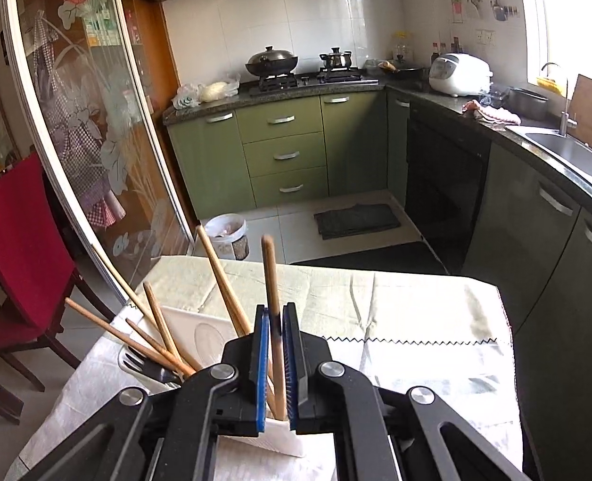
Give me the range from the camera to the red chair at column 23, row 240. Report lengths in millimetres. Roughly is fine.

Maybe 679 millimetres.

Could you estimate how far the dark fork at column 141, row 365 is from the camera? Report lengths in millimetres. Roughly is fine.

The camera is 174 millimetres from the dark fork at column 141, row 365.

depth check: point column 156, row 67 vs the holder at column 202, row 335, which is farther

It would be point column 156, row 67.

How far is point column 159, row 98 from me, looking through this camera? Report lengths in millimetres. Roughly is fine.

1443 millimetres from the camera.

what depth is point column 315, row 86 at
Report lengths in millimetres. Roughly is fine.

Looks like 1440 millimetres.

